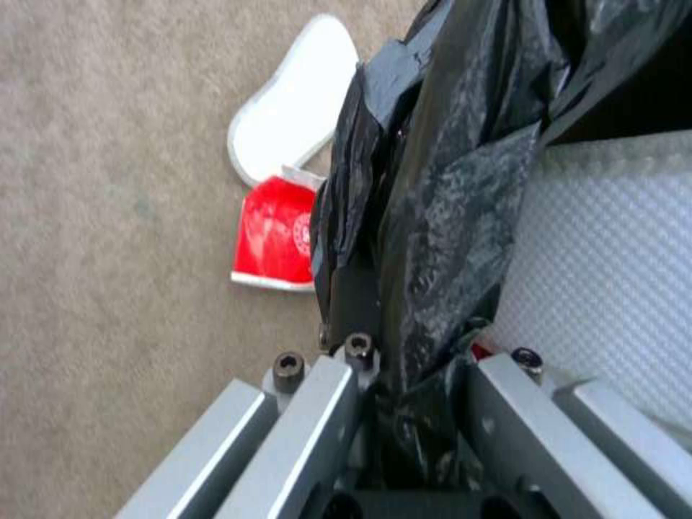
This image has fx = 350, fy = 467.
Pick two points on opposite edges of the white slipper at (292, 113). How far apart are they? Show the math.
Real size ≈ 25.4 cm
Edge pixels: (242, 177), (351, 39)
Size in the image = sqrt((351 - 242)^2 + (177 - 39)^2) = 176 px
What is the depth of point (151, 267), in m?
0.373
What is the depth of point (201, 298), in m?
0.378
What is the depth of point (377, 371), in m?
0.097
